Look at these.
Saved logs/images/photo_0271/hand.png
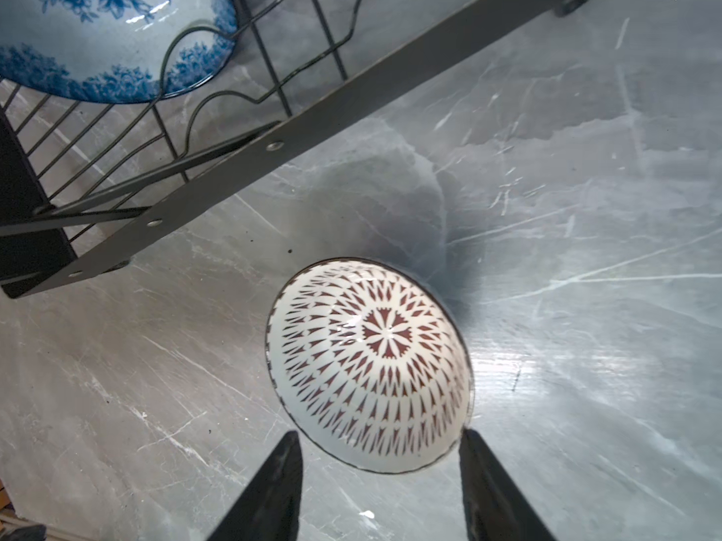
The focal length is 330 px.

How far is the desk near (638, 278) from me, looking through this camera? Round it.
16 cm
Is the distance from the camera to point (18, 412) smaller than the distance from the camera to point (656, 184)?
No
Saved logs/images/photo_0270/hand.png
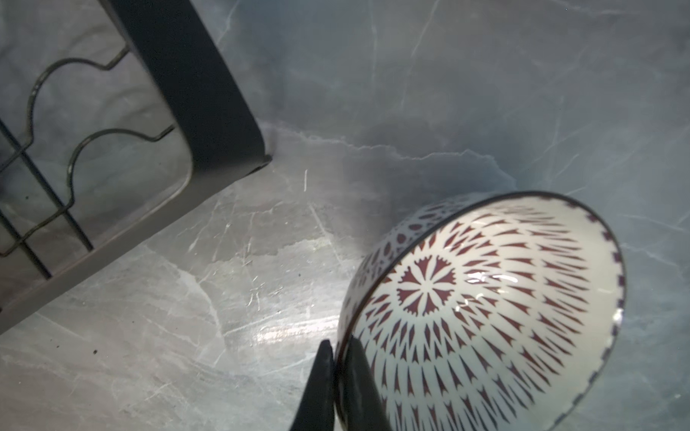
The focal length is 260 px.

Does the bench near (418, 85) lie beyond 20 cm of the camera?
No
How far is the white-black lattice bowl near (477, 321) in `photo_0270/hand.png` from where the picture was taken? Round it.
13 cm
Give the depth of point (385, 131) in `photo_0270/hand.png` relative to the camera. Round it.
14 cm
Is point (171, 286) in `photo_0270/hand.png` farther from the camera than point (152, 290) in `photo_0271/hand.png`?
No
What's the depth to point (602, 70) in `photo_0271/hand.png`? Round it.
15 cm
